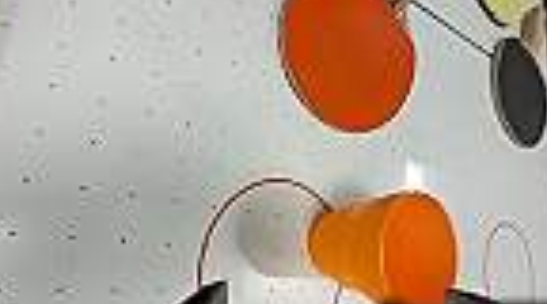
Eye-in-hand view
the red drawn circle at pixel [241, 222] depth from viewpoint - 240 mm
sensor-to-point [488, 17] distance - 489 mm
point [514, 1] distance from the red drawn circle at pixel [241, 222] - 562 mm
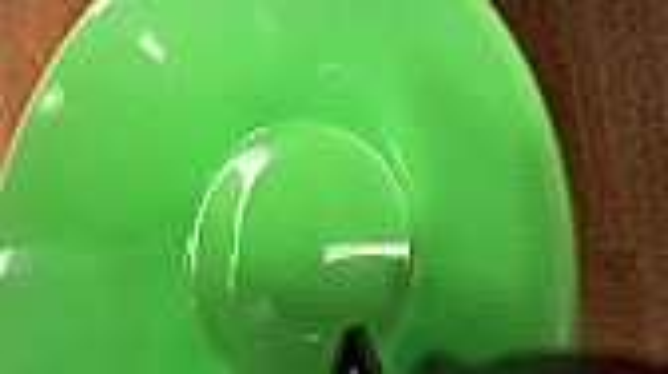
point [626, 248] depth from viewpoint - 104 mm
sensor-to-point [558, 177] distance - 63 mm
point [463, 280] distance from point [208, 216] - 149 mm
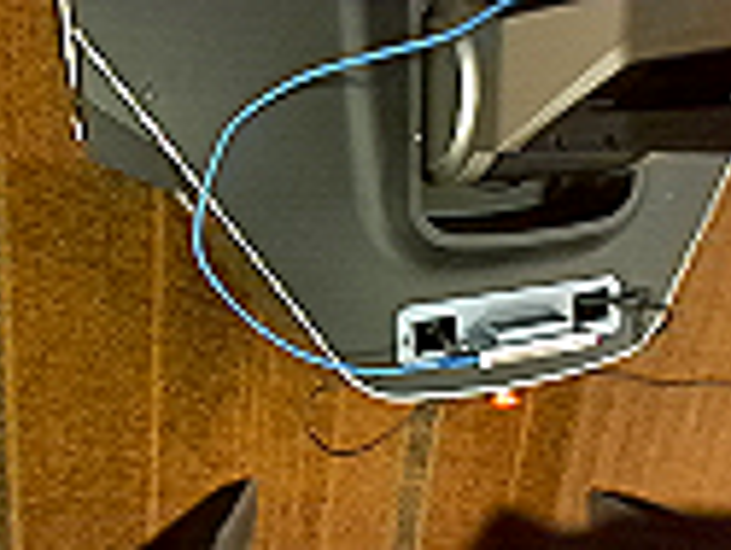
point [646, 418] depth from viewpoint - 1020 mm
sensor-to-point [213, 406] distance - 725 mm
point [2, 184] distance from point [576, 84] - 597 mm
